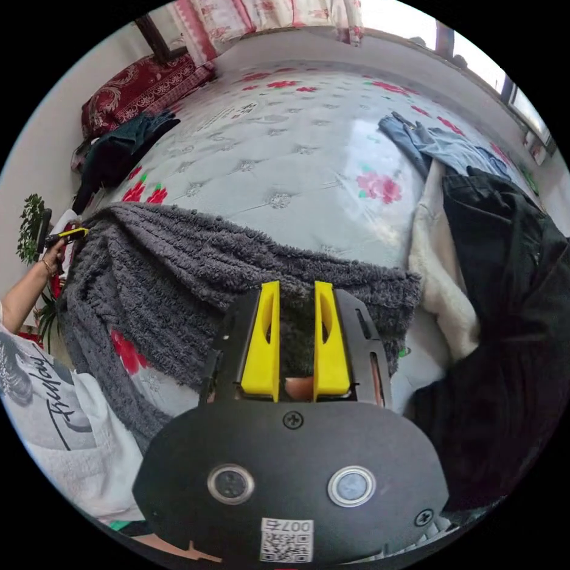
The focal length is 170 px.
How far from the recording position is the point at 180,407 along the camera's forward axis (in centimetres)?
20.3

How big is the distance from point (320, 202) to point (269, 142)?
0.753 ft

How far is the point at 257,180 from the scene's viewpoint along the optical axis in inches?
11.47

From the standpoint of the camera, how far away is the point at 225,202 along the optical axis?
0.946ft

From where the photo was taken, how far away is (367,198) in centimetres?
25.3

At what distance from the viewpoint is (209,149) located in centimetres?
35.5

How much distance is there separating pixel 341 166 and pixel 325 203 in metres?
0.108

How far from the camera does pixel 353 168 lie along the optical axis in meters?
0.273

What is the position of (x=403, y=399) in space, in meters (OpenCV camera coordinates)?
(0.168, 0.160, 0.173)

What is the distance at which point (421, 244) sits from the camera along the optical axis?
194 millimetres

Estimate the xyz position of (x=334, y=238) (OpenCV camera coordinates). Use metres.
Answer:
(0.072, -0.069, 0.242)

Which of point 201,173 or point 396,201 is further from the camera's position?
point 201,173

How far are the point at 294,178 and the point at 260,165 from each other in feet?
0.285

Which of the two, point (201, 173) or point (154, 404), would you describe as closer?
point (154, 404)

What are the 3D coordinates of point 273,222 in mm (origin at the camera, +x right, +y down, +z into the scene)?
(-19, -99, 262)

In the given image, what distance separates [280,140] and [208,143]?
22.3cm

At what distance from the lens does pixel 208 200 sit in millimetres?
297

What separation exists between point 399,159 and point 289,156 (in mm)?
246

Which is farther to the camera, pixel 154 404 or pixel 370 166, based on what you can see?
pixel 370 166

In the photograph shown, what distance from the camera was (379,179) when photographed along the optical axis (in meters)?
0.261

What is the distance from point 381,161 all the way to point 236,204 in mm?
310
